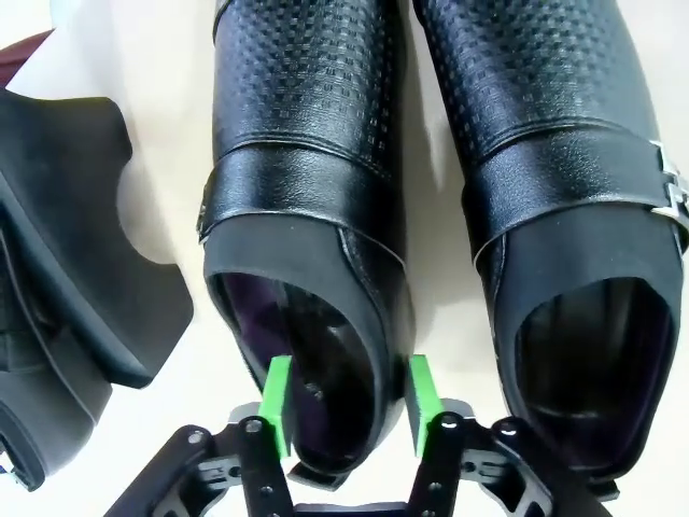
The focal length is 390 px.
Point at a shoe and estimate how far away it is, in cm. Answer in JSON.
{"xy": [303, 218], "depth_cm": 11.2}
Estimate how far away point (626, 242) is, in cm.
7.6
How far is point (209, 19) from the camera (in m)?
0.169
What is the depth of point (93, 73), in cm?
20.2
